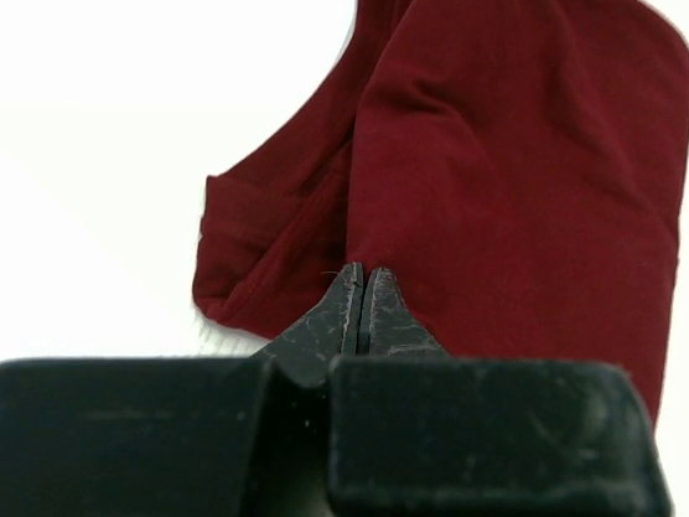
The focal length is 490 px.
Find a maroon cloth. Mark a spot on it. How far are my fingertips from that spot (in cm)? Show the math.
Where the fingertips would meet: at (369, 279), depth ~ 14.9 cm
Maroon cloth: at (518, 127), depth ~ 23.6 cm
Ahead = object depth - fingertip depth = 23.6 - 14.9 = 8.7 cm
Right of the fingertips ~ 6.9 cm
Down from the fingertips ~ -6.4 cm
Straight-line distance = sqrt(ahead**2 + right**2 + down**2) = sqrt(8.7**2 + 6.9**2 + (-6.4)**2) = 12.8 cm
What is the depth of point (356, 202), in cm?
19.1
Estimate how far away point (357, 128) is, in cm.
20.9
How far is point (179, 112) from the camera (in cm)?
21.4
